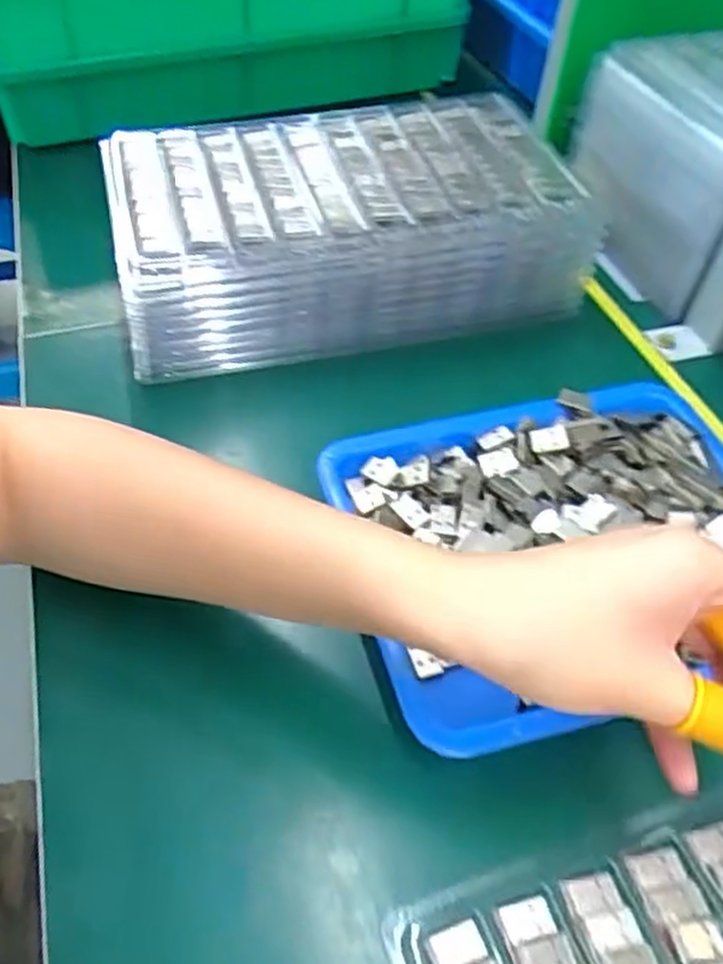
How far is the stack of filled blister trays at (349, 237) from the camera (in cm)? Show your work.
Edge pixels: (113, 260), (592, 199)
Physical size ≈ 33.0 cm
Size in pixels = sqrt((592 - 113)^2 + (260 - 199)^2) = 483 px
Focal length ≈ 770 px
Distance from the camera = focal length * physical size / size in pixels = 770 * 33.0 / 483 = 52.6 cm
